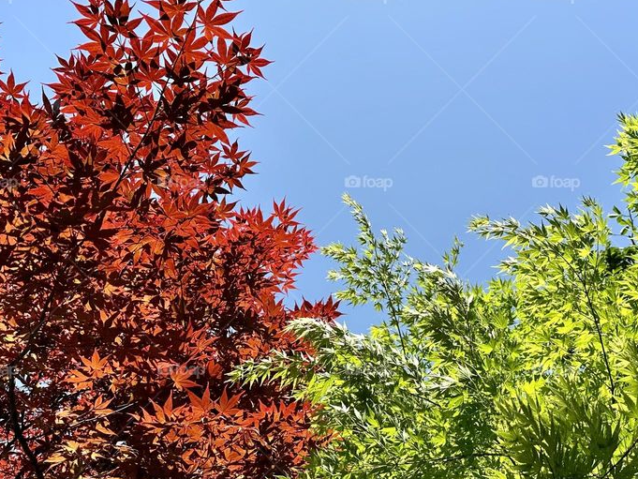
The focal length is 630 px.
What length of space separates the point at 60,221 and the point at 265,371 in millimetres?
1662

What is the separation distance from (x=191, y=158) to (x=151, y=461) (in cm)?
241

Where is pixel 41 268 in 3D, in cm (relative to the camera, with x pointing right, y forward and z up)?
(-189, 441, -20)

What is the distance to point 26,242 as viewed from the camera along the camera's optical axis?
172 inches

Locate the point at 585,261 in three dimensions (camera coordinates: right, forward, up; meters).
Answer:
(1.62, 3.77, -0.13)

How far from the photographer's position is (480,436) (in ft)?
10.0

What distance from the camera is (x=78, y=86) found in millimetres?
5195

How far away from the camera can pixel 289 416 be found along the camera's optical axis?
5.53 meters

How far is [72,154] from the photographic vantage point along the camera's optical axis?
4.30m

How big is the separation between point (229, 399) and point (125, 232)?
1.44 m

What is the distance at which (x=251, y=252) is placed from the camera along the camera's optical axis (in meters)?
6.17

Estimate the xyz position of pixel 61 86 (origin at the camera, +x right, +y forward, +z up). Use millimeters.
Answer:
(-2113, 5298, 1255)

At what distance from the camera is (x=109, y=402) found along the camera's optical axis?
16.6 ft

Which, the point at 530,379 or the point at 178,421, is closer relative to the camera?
the point at 530,379

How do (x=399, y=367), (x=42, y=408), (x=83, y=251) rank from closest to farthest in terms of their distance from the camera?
(x=399, y=367) < (x=83, y=251) < (x=42, y=408)

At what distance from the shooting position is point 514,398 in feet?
8.06

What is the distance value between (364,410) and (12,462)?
3.62 metres

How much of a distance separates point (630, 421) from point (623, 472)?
20cm

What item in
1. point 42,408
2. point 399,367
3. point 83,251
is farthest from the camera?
point 42,408

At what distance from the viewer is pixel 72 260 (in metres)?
4.38

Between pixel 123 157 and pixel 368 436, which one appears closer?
pixel 368 436

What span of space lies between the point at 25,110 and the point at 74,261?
1.06 metres

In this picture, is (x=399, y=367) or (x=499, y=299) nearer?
(x=399, y=367)
